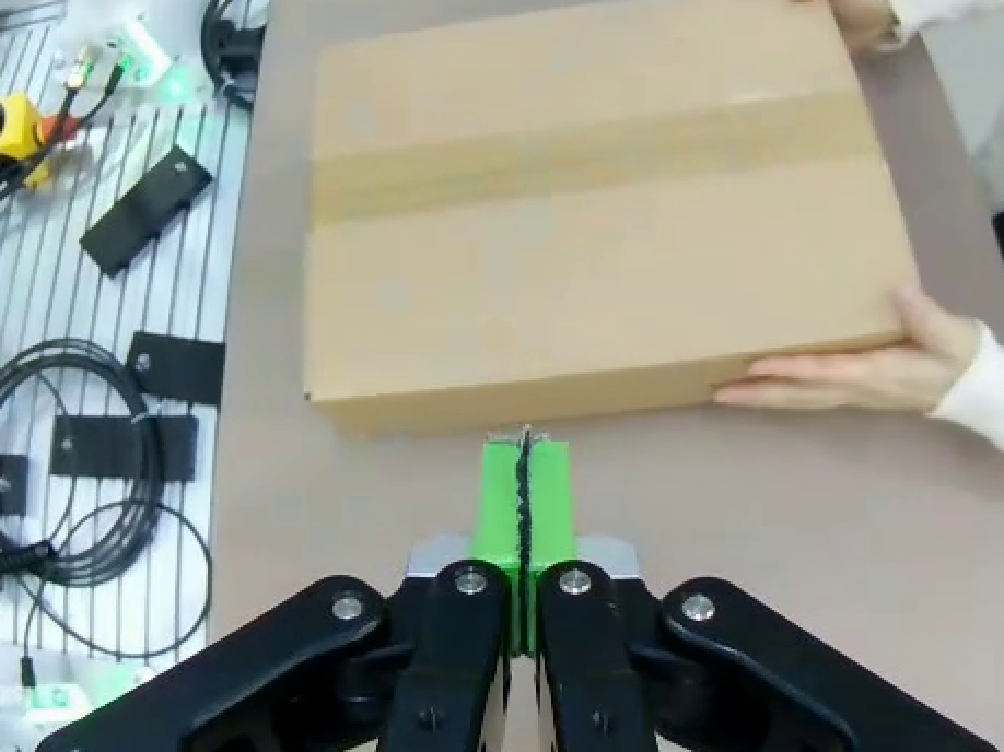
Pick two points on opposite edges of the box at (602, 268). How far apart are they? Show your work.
Actual size ~ 26.5 cm
Edges: (570, 10), (620, 410)
Size in pixels = sqrt((620 - 570)**2 + (410 - 10)**2) = 403 px
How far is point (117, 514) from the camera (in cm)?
64.5
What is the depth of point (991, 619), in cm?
42.4
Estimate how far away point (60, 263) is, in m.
0.767
